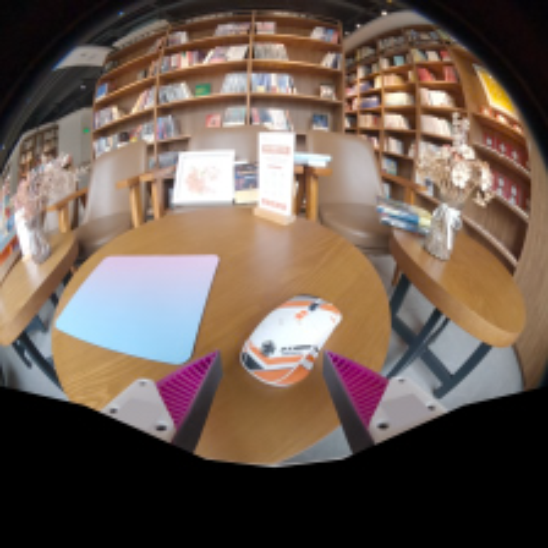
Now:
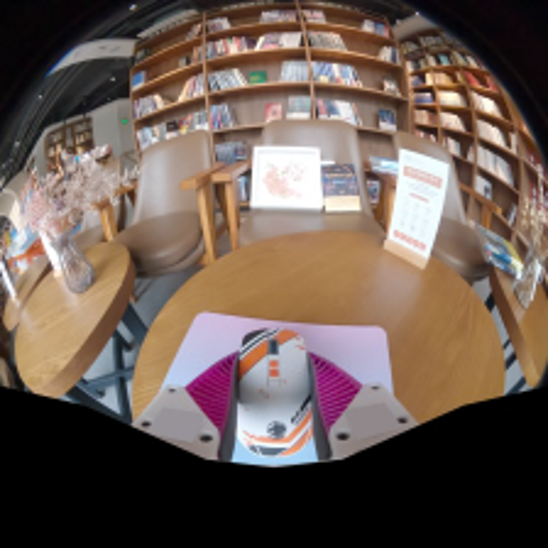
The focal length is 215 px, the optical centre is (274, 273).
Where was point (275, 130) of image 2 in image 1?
[200, 137]
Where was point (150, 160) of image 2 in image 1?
[100, 167]
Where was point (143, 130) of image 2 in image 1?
[99, 140]
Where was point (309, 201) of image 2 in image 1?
[222, 196]
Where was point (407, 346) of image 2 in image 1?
[237, 267]
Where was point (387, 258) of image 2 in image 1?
[253, 220]
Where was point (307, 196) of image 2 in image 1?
[220, 192]
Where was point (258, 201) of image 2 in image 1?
[179, 198]
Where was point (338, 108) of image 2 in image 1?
[271, 116]
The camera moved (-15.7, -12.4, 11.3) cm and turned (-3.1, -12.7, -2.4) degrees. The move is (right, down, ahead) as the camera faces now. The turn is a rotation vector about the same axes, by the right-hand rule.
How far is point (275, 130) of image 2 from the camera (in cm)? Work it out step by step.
In image 1: (200, 137)
Lens distortion: too large to triangulate
Depth: about 81.6 cm
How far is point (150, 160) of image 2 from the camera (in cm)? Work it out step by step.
In image 1: (100, 167)
Lens distortion: too large to triangulate
Depth: about 86.5 cm
